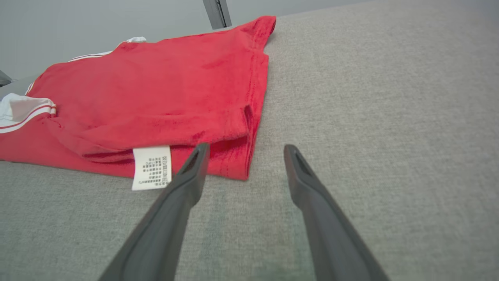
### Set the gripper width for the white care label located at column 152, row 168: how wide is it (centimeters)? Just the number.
2.7

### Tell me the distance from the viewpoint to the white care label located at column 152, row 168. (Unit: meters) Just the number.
0.137

